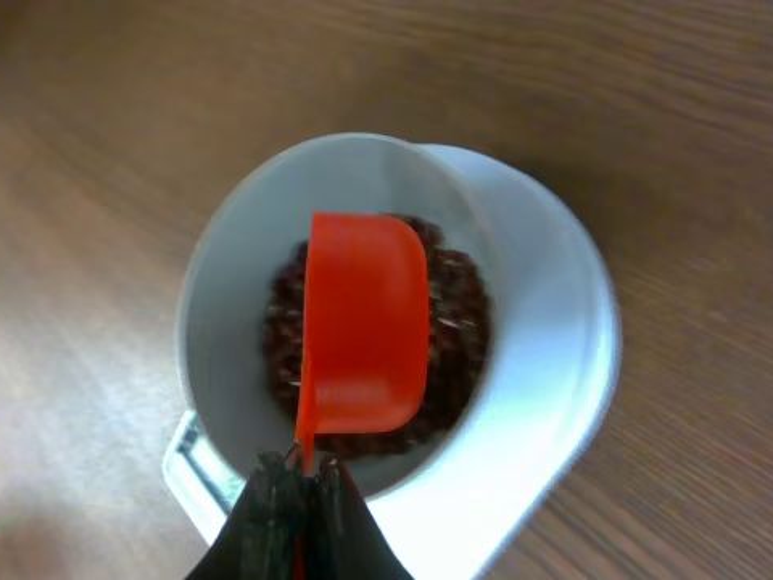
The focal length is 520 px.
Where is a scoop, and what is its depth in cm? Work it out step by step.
Pixel: (366, 292)
Endpoints: (303, 340), (426, 348)
Size in the image = sqrt((426 - 303)^2 + (348 - 340)^2) = 123 px
Real size: about 2.5 cm
Distance = focal length * real size / size in the image = 520 * 2.5 / 123 = 10.6 cm
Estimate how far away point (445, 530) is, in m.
0.191
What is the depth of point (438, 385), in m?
0.180
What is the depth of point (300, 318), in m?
0.207
